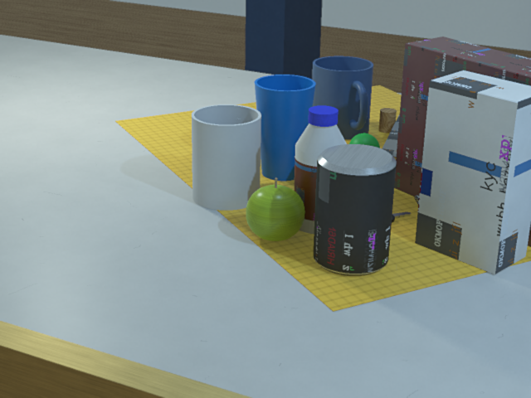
The maximum extent of the can at (353, 209) is roughly 12.6 cm.
For the mug at (226, 156) versus the cylinder at (387, 119), the deeper object is the cylinder.
In reality, the can at (353, 209) is 7.2 cm wide.
